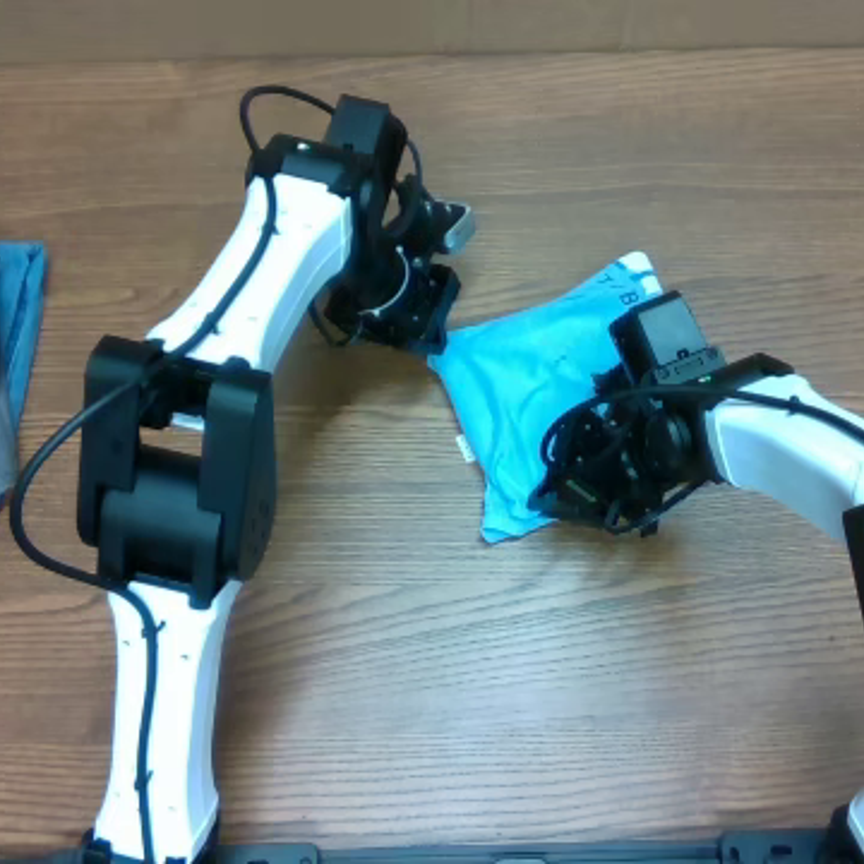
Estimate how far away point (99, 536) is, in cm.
58.4
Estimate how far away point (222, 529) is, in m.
0.577
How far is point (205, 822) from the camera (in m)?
0.688
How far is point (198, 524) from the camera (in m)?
0.574
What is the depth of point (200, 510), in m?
0.575
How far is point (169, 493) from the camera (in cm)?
57.8
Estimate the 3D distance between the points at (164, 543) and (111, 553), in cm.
3.2
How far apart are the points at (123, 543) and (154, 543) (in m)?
0.019
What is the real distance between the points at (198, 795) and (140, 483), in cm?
22.0
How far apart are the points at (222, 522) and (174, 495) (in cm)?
2.9
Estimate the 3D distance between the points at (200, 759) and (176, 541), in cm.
17.5
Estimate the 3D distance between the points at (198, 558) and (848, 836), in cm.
44.3
